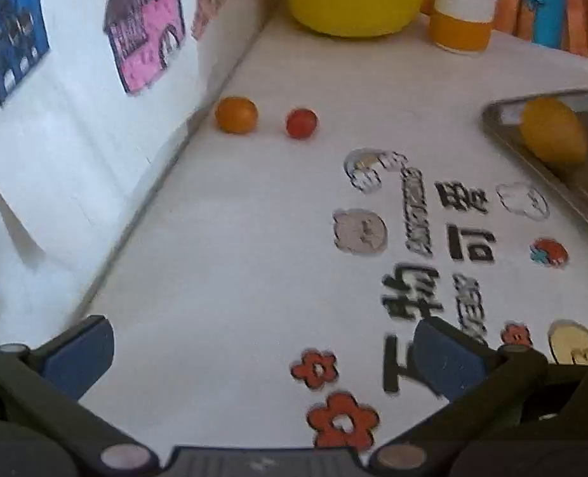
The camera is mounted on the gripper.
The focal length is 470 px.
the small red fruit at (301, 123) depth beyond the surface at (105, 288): 4.4 in
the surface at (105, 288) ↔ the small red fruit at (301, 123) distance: 7.6 in
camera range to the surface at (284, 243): 10.8 in
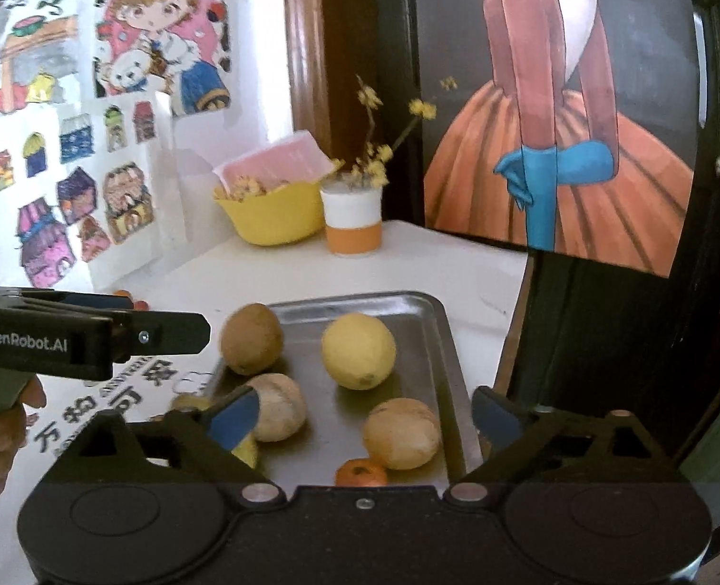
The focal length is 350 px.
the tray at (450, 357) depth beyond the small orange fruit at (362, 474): 3.5 in
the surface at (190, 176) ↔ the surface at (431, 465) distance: 21.2 in
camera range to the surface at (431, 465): 8.0 in
